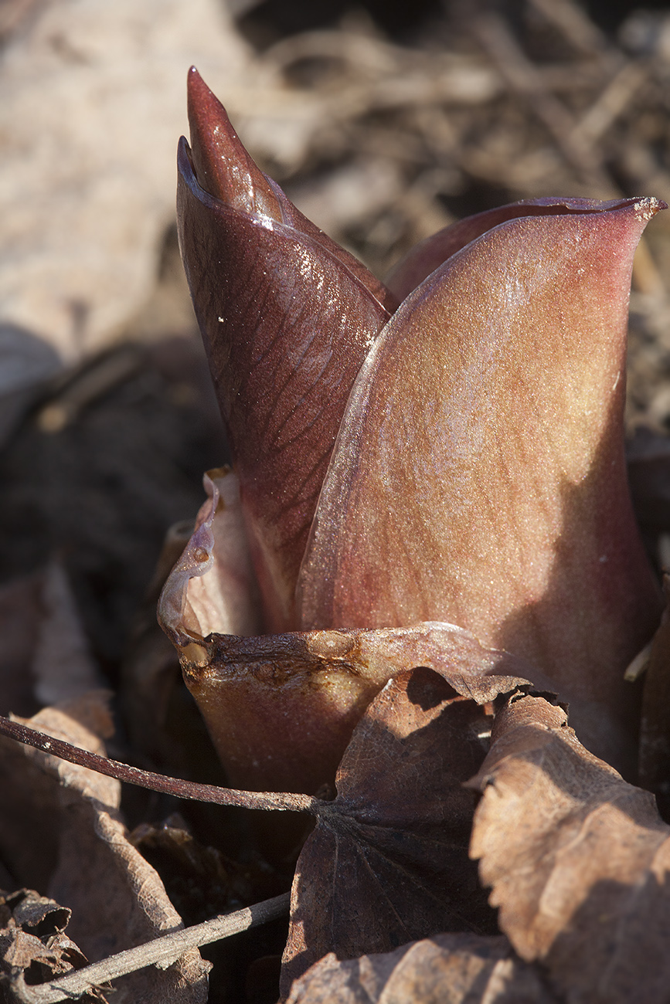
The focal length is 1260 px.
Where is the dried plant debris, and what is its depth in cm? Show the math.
Location: (394, 827)
Edges: (285, 990), (454, 676)
Size in pixels = √((454 − 285)² + (990 − 676)²) = 357 px
Real size ≈ 3.8 cm
Depth = focal length × real size ÷ size in pixels = 1260 × 3.8 ÷ 357 = 13.4 cm
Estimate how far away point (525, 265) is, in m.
0.13
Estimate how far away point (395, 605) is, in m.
0.14
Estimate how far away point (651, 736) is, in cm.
14.6
